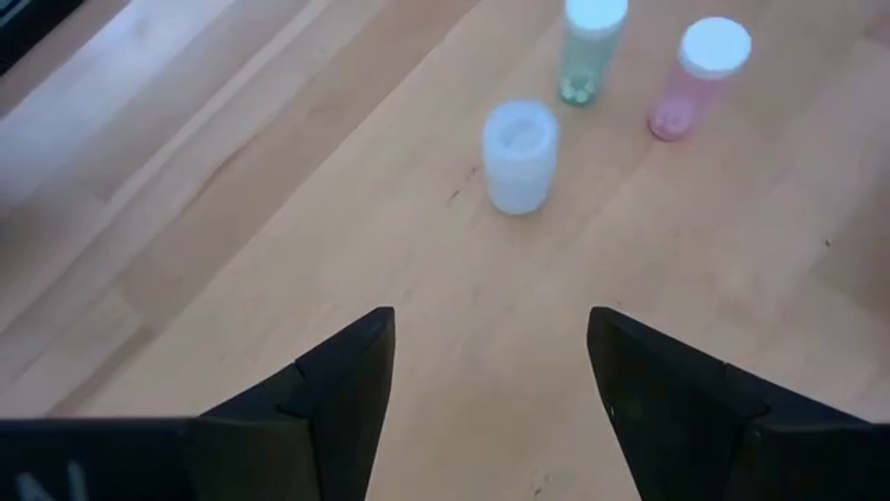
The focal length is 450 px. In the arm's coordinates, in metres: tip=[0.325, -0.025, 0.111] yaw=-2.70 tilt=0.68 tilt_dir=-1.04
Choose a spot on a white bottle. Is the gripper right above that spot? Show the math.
White bottle: pixel (520, 134)
Spot straight below the gripper: (489, 370)
Gap right in the image ≈ 0.017 m
Gap up in the image ≈ 0.092 m
Image right, in the arm's axes = (cos(yaw), sin(yaw)) = (cos(-2.70), sin(-2.70)) = (-0.904, -0.427)
Image up, in the arm's axes = (-sin(yaw), cos(yaw)) = (0.427, -0.904)
Move = gap right * image right + gap up * image up = 0.017 * (-0.904, -0.427) + 0.092 * (0.427, -0.904) = (0.024, -0.090) m
Target = tip + move = (0.325, -0.025) + (0.024, -0.090) = (0.349, -0.115) m
Distance to move = sqrt(0.024^2 + (-0.090)^2) = 0.093 m
Lined up (within 0.02 m)? 0.093 >= 0.02, so no
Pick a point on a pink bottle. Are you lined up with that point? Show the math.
Pink bottle: pixel (715, 46)
Spot straight below the gripper: (489, 370)
Gap right in the image ≈ 0.098 m
Gap up in the image ≈ 0.124 m
Image right, in the arm's axes = (cos(yaw), sin(yaw)) = (cos(-2.70), sin(-2.70)) = (-0.904, -0.427)
Image up, in the arm's axes = (-sin(yaw), cos(yaw)) = (0.427, -0.904)
Move = gap right * image right + gap up * image up = 0.098 * (-0.904, -0.427) + 0.124 * (0.427, -0.904) = (-0.036, -0.154) m
Target = tip + move = (0.325, -0.025) + (-0.036, -0.154) = (0.289, -0.179) m
Distance to move = sqrt((-0.036)^2 + (-0.154)^2) = 0.158 m
Lined up (within 0.02 m)? 0.158 >= 0.02, so no
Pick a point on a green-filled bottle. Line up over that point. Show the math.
Green-filled bottle: pixel (591, 28)
Spot straight below the gripper: (489, 370)
Gap right in the image ≈ 0.050 m
Gap up in the image ≈ 0.140 m
Image right, in the arm's axes = (cos(yaw), sin(yaw)) = (cos(-2.70), sin(-2.70)) = (-0.904, -0.427)
Image up, in the arm's axes = (-sin(yaw), cos(yaw)) = (0.427, -0.904)
Move = gap right * image right + gap up * image up = 0.050 * (-0.904, -0.427) + 0.140 * (0.427, -0.904) = (0.015, -0.148) m
Target = tip + move = (0.325, -0.025) + (0.015, -0.148) = (0.340, -0.173) m
Distance to move = sqrt(0.015^2 + (-0.148)^2) = 0.149 m
Lined up before moving (within 0.02 m)? 0.149 >= 0.02, so no
